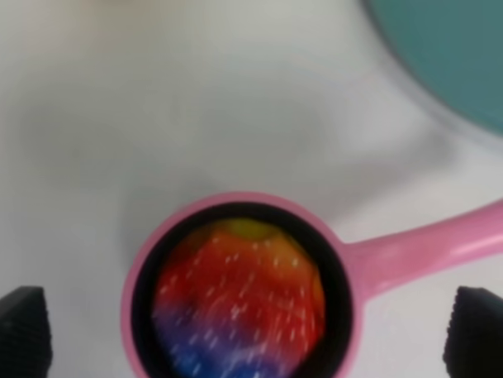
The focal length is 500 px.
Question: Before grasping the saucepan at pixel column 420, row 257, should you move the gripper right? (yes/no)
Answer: Yes.

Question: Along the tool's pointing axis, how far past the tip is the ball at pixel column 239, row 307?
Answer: Looks like 0.040 metres.

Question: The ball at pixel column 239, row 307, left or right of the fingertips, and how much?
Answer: Around 0.004 metres left.

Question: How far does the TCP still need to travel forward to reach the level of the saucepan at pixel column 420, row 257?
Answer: I'd say 0.051 metres.

